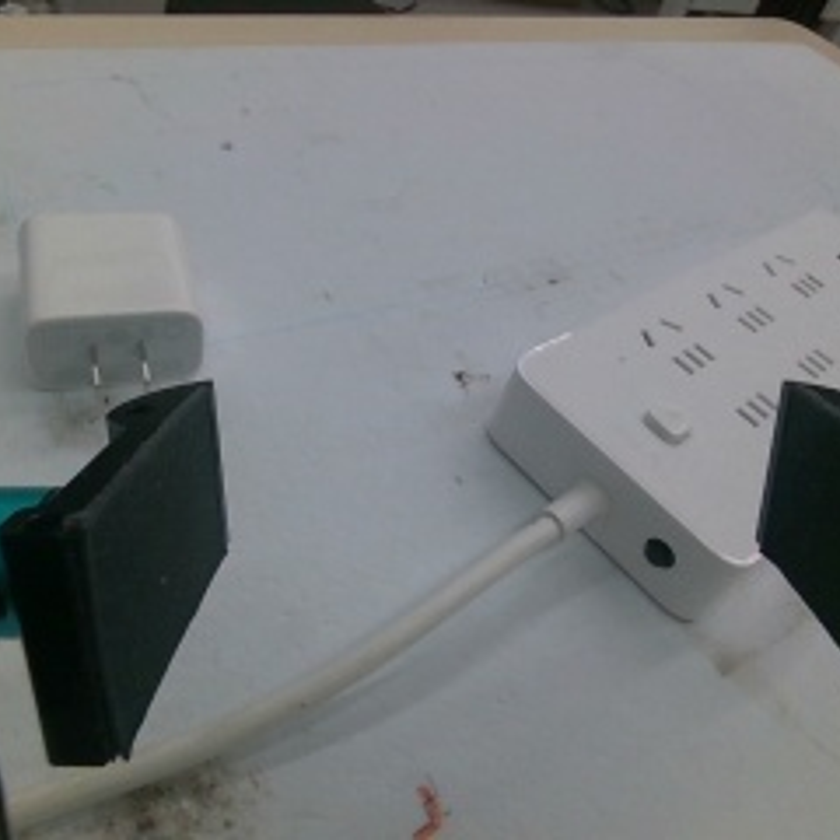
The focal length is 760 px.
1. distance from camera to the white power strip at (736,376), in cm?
roughly 24.4 cm
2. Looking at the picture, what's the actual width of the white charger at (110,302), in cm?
roughly 4.4 cm
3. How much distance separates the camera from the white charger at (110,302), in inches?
roughly 8.1 in
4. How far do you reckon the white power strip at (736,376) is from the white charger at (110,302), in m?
roughly 0.190 m
